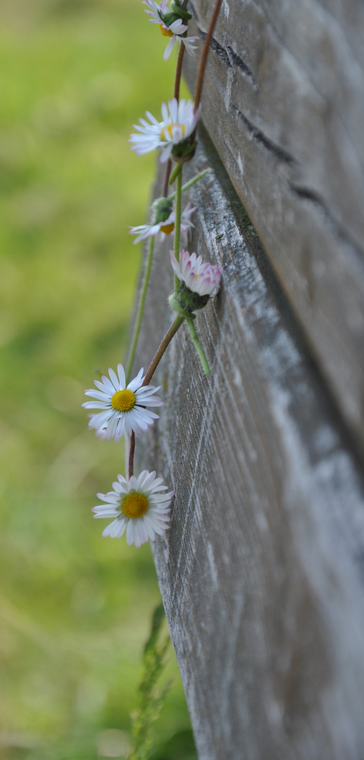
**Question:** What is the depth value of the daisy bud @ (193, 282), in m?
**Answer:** 0.250 m

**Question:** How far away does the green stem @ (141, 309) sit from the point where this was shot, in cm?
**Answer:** 32.2 cm

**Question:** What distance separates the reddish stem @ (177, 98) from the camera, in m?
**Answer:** 0.284 m

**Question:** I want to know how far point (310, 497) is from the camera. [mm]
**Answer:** 192 mm

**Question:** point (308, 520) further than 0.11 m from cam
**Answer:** yes

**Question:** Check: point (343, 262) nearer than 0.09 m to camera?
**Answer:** no

